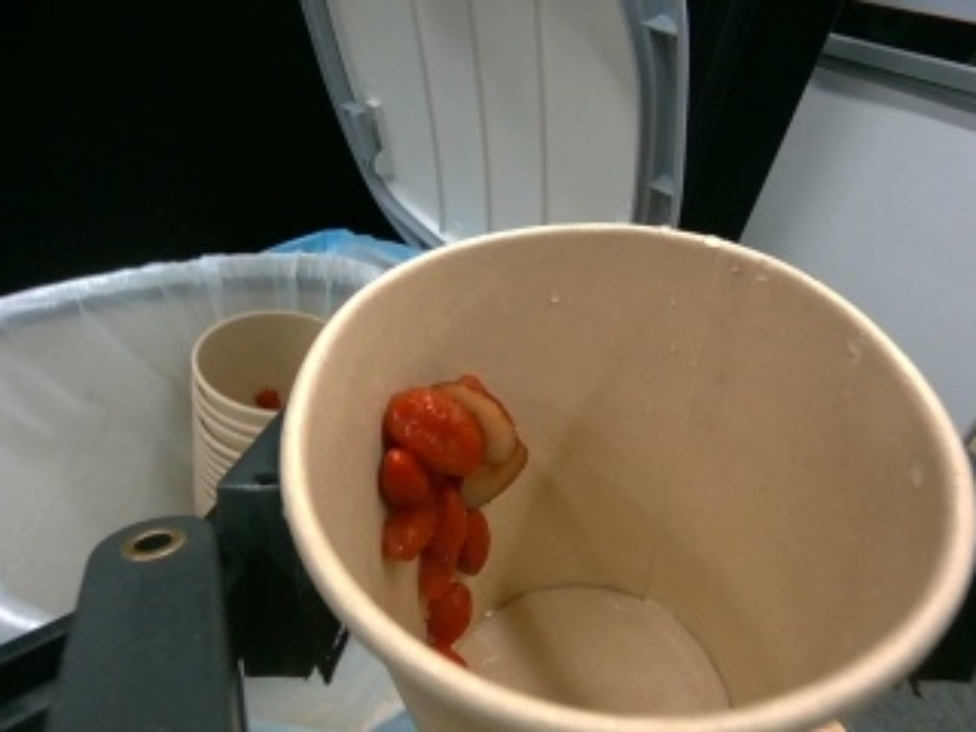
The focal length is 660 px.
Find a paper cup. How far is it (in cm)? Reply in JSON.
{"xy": [721, 587], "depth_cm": 12.7}
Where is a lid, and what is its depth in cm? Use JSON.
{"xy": [507, 99], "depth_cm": 22.9}
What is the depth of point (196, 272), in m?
0.292
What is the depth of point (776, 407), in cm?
9.9
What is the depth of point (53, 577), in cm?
28.7
